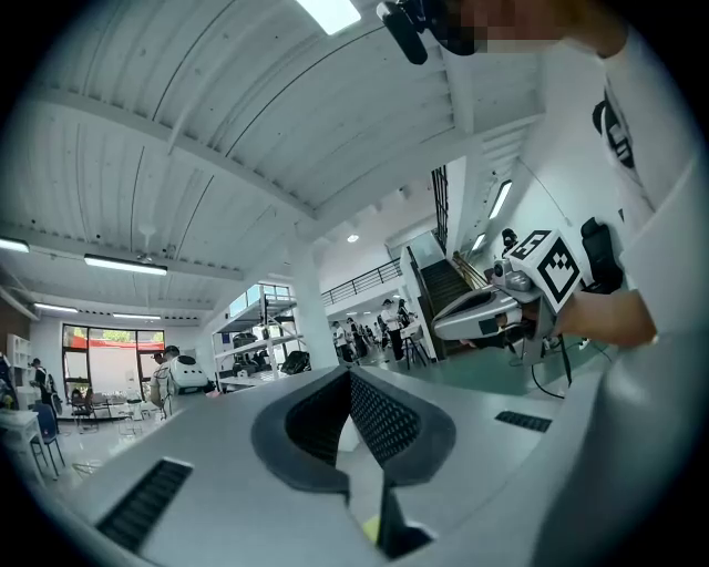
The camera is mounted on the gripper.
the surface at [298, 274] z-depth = 6.7 feet
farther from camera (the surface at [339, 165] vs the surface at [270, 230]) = the surface at [270, 230]
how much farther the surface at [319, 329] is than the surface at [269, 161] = 2.0 feet
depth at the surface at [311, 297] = 6.5 feet
